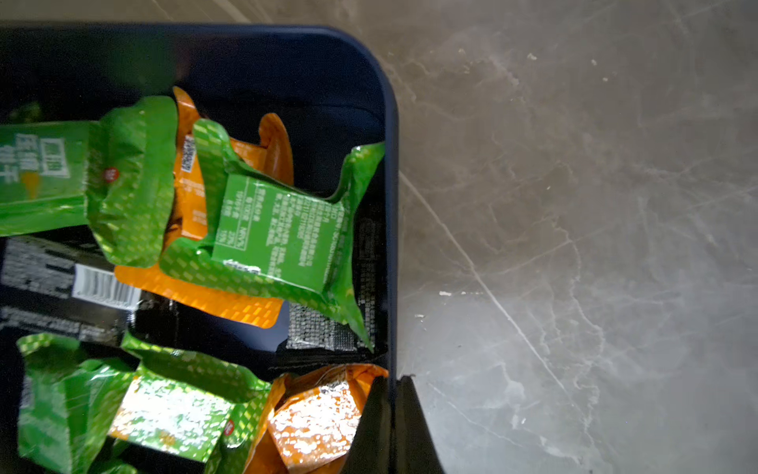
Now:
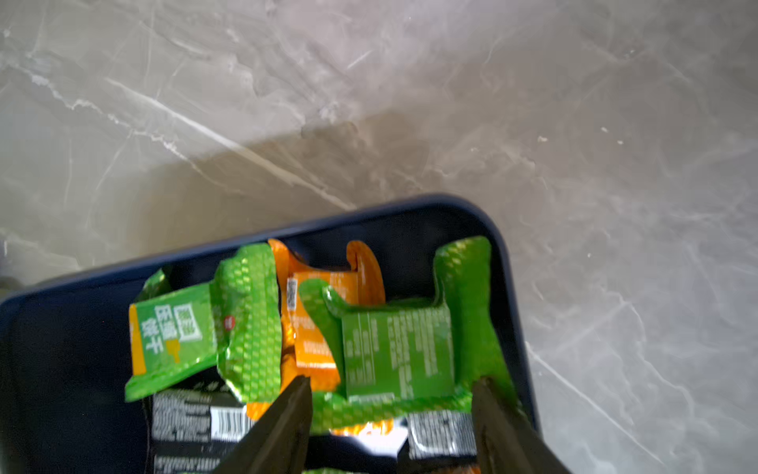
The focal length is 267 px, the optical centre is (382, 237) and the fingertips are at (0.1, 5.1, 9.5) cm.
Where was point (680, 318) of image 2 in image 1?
[614, 265]
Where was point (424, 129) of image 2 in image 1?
[415, 15]
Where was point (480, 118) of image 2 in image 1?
[475, 18]
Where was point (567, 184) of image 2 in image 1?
[545, 111]
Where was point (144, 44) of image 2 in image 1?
out of view
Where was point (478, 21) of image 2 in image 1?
out of view
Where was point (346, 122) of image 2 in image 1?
out of view
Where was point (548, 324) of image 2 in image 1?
[494, 248]
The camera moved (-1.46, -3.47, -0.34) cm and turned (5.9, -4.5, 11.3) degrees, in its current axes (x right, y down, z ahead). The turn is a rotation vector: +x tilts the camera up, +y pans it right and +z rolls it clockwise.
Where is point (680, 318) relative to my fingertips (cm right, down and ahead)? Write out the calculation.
Match in image 1: (614, 265)
Lens distortion: small
Without the rotation = (614, 265) rotated by (-5.9, 4.5, -11.3) degrees = (659, 244)
Parallax in y = 244 - 318 = -74 px
Pixels from centre = 244 - 237 = 7 px
Depth = (focal length * move down - pixels from centre * move ahead) / parallax = (267 * (-3.47) - 7 * (-0.34)) / (-74) = (-926.49 - (-2.38)) / (-74) = -924.11 / (-74) = 12.5 cm
Right of the camera ≈ 14.0 cm
Down from the camera ≈ 3.6 cm
Offset = (right, down, depth) - fingertips = (14.0, 3.6, 12.5) - (0.1, 5.1, 9.5) = (13.9, -1.5, 3.0) cm
Between the fingers? no
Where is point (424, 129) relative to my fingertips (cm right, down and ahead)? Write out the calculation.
Match in image 1: (415, 15)
Lens distortion: small
Without the rotation = (415, 15) rotated by (-5.9, 4.5, -11.3) degrees = (394, 53)
Parallax in y = 53 - 129 = -76 px
Pixels from centre = 53 - 237 = -184 px
Depth = (focal length * move down - pixels from centre * move ahead) / parallax = (267 * (-3.47) - (-184) * (-0.34)) / (-76) = (-926.49 - 62.56) / (-76) = -989.05 / (-76) = 13.0 cm
Right of the camera ≈ 2.1 cm
Down from the camera ≈ -4.9 cm
Offset = (right, down, depth) - fingertips = (2.1, -4.9, 13.0) - (0.1, 5.1, 9.5) = (2.0, -10.0, 3.5) cm
Between the fingers? no
